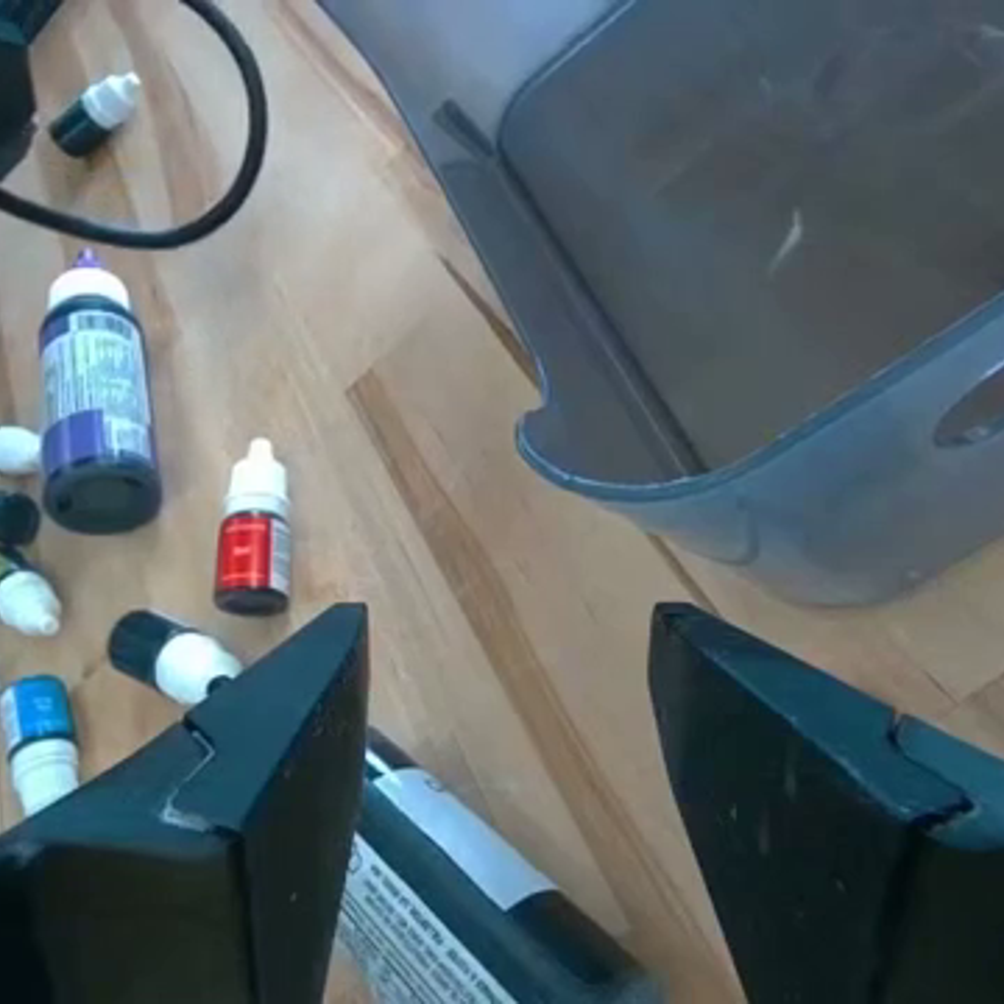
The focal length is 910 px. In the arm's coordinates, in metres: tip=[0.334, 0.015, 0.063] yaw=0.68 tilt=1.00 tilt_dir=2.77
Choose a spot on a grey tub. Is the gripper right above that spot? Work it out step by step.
Grey tub: at (949, 280)
Going straight down, the gripper lands at: (751, 748)
Gap right in the image ≈ 0.050 m
Gap up in the image ≈ 0.081 m
Image right, in the arm's axes = (cos(yaw), sin(yaw)) = (cos(0.68), sin(0.68)) = (0.778, 0.629)
Image up, in the arm's axes = (-sin(yaw), cos(yaw)) = (-0.629, 0.778)
Move = gap right × image right + gap up × image up = 0.050 × (0.778, 0.629) + 0.081 × (-0.629, 0.778) = (-0.012, 0.094) m
Target = tip + move = (0.334, 0.015) + (-0.012, 0.094) = (0.322, 0.109) m
Length of the move = √((-0.012)² + 0.094²) = 0.095 m
Lined up (within 0.02 m)? 0.095 ≥ 0.02, so no
